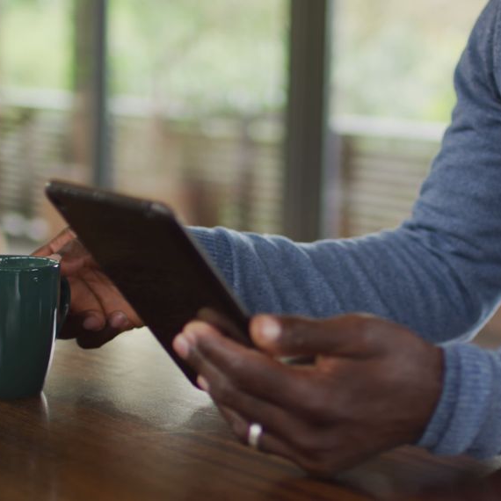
Need depth of the green ceramic mug from the camera. Maybe 1.25 meters.
Relative to the spot at (444, 411), how far back does the spot at (303, 286) sit? The gap is 0.36 meters.
Ranking the tablet and the spot at (478, 95) by distance from the camera, which comes out farther? The spot at (478, 95) is deeper.
What distance is the spot at (83, 282) from the camera at? That's 1.35 meters.
I'm wondering how far the tablet seen at (151, 262) is from the green ceramic mug seen at (5, 322). Around 0.17 meters, point to point.
